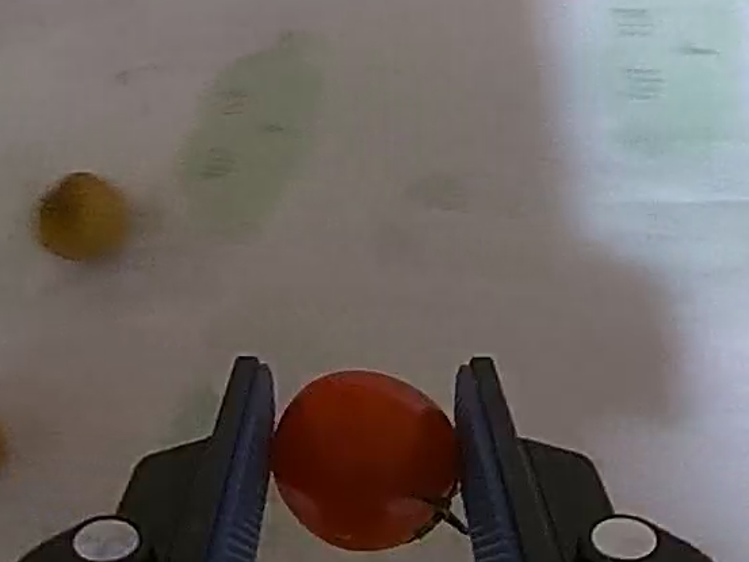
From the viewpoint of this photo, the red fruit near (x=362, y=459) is 0.11 meters away.
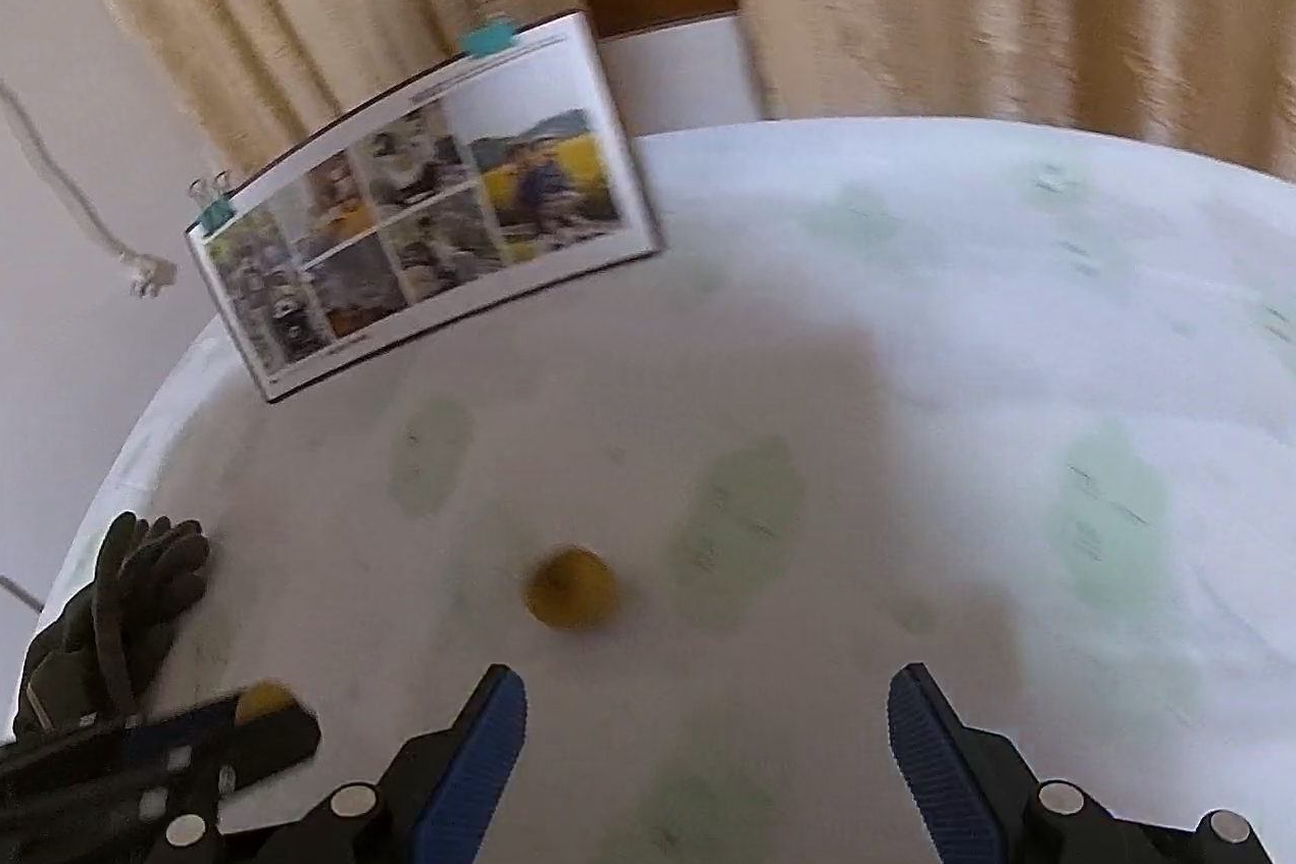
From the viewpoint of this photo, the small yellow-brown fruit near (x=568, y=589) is 0.19 meters away.
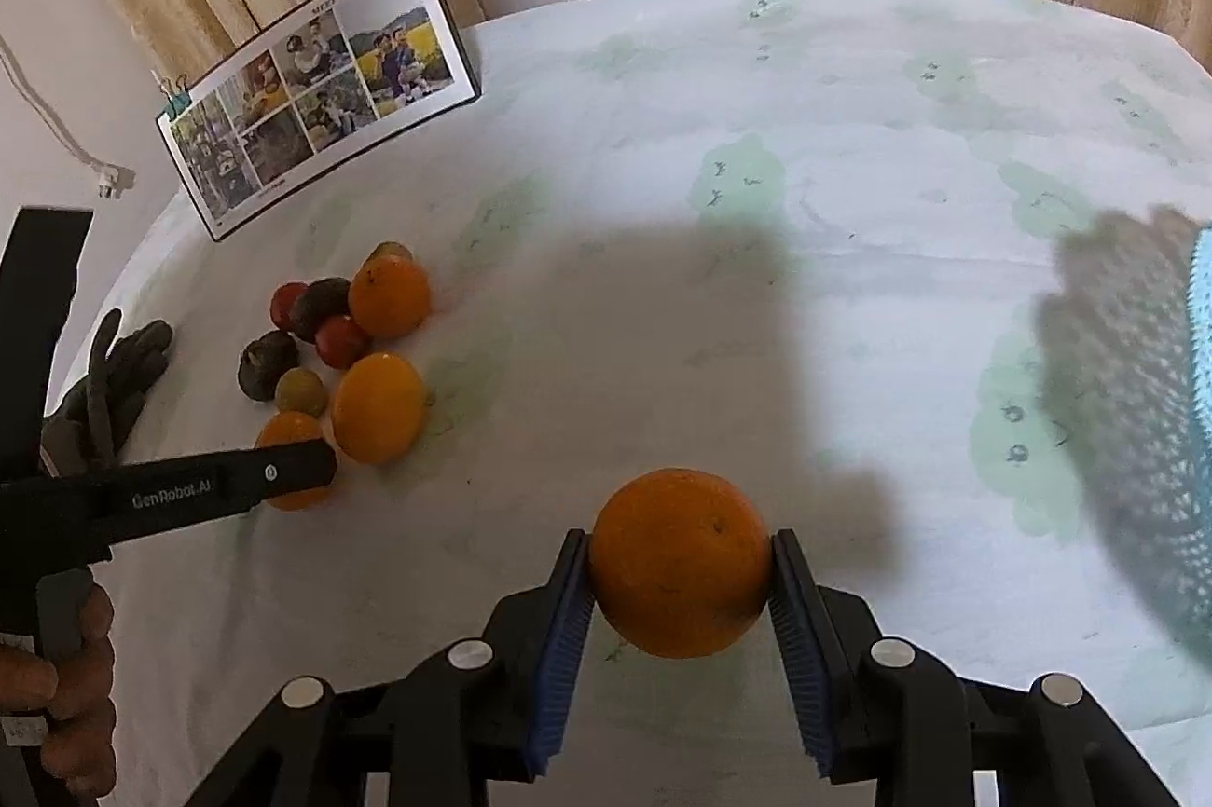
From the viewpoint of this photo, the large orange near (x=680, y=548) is 0.10 meters away.
